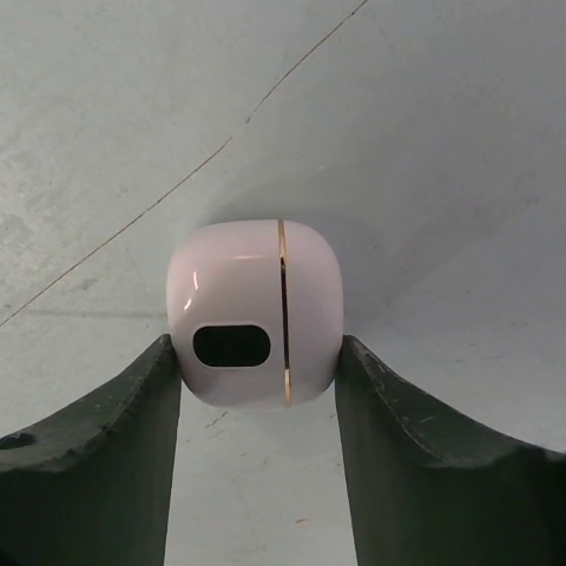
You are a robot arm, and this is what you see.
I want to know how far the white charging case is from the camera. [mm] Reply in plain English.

The white charging case sits about 118mm away.

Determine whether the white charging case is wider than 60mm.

no

